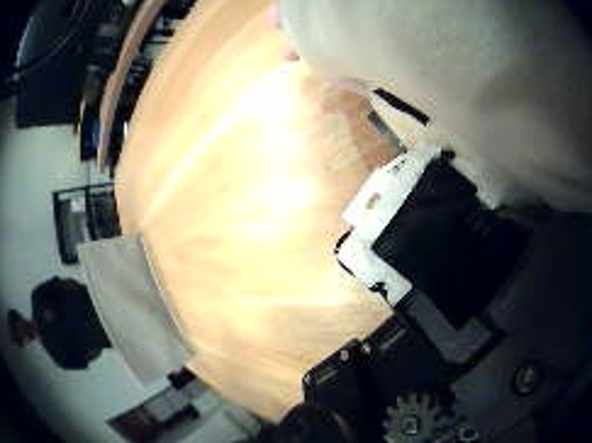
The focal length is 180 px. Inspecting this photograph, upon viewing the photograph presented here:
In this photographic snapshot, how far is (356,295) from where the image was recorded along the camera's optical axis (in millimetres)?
114

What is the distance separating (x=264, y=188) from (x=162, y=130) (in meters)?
0.22

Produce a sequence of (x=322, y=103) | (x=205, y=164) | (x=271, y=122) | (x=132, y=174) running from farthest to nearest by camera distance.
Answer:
(x=132, y=174) > (x=205, y=164) > (x=271, y=122) > (x=322, y=103)

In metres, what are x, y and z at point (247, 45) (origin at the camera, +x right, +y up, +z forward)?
(-0.043, 0.152, 0.112)

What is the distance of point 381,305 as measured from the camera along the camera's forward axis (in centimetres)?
10.6

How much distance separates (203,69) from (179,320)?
467mm

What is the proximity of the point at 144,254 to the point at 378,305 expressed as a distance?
0.47 metres

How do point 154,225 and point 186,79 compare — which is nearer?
point 186,79

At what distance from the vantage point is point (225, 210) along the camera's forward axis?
16.3 cm

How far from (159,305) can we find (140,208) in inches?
8.75

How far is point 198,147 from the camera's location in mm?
168

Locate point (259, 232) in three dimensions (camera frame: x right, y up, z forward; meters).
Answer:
(-0.029, -0.009, 0.146)

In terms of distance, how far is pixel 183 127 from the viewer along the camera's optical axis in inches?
7.03

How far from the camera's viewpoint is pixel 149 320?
0.30m

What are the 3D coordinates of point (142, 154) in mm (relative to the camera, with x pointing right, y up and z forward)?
(-301, 125, 275)

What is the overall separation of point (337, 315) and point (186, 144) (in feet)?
0.75

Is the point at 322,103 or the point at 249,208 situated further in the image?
the point at 249,208

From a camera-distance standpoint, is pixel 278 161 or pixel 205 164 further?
pixel 205 164

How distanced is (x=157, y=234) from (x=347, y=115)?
355mm

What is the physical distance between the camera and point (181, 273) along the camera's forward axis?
0.844 feet

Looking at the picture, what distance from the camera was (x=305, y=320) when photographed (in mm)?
142

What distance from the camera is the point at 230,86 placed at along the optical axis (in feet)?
0.43

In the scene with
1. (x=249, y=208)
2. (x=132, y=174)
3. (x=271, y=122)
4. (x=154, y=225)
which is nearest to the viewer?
(x=271, y=122)
